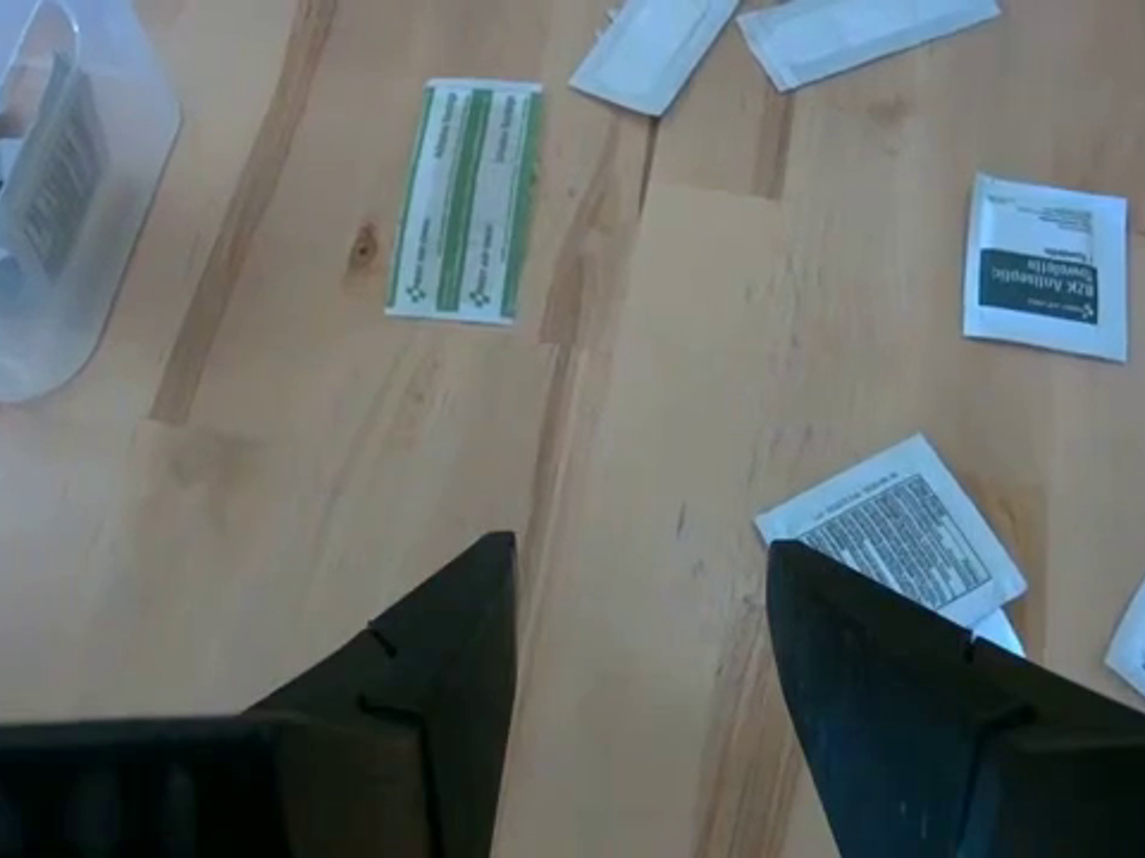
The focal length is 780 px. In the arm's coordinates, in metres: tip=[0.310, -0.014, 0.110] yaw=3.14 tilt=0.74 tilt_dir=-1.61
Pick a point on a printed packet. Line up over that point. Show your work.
Printed packet: at (898, 530)
Where the gripper would land: (610, 655)
Gap right in the picture: about 0.080 m
Gap up in the picture: about 0.032 m
Picture right, in the arm's axes = (cos(yaw), sin(yaw)) = (cos(3.14), sin(3.14)) = (-1.000, 0.002)
Picture up, in the arm's axes = (-sin(yaw), cos(yaw)) = (-0.002, -1.000)
Move = gap right * picture right + gap up * picture up = 0.080 * (-1.000, 0.002) + 0.032 * (-0.002, -1.000) = (-0.080, -0.032) m
Goal = tip + move = (0.310, -0.014) + (-0.080, -0.032) = (0.230, -0.046) m
Length of the move = sqrt((-0.080)^2 + (-0.032)^2) = 0.086 m
Lined up before moving (within 0.02 m)? 0.086 >= 0.02, so no
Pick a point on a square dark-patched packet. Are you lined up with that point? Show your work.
Square dark-patched packet: at (1050, 268)
Where the gripper would land: (610, 655)
Gap right in the picture: about 0.140 m
Gap up in the picture: about 0.115 m
Picture right, in the arm's axes = (cos(yaw), sin(yaw)) = (cos(3.14), sin(3.14)) = (-1.000, 0.002)
Picture up, in the arm's axes = (-sin(yaw), cos(yaw)) = (-0.002, -1.000)
Move = gap right * picture right + gap up * picture up = 0.140 * (-1.000, 0.002) + 0.115 * (-0.002, -1.000) = (-0.140, -0.115) m
Goal = tip + move = (0.310, -0.014) + (-0.140, -0.115) = (0.170, -0.129) m
Length of the move = sqrt((-0.140)^2 + (-0.115)^2) = 0.181 m
Lined up (within 0.02 m)? 0.181 >= 0.02, so no
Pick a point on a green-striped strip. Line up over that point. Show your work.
Green-striped strip: at (468, 163)
Where the gripper would land: (610, 655)
Gap right in the picture: about -0.044 m
Gap up in the picture: about 0.155 m
Picture right, in the arm's axes = (cos(yaw), sin(yaw)) = (cos(3.14), sin(3.14)) = (-1.000, 0.002)
Picture up, in the arm's axes = (-sin(yaw), cos(yaw)) = (-0.002, -1.000)
Move = gap right * picture right + gap up * picture up = -0.044 * (-1.000, 0.002) + 0.155 * (-0.002, -1.000) = (0.044, -0.155) m
Goal = tip + move = (0.310, -0.014) + (0.044, -0.155) = (0.354, -0.169) m
Length of the move = sqrt(0.044^2 + (-0.155)^2) = 0.161 m
Lined up before moving (within 0.02 m)? 0.161 >= 0.02, so no
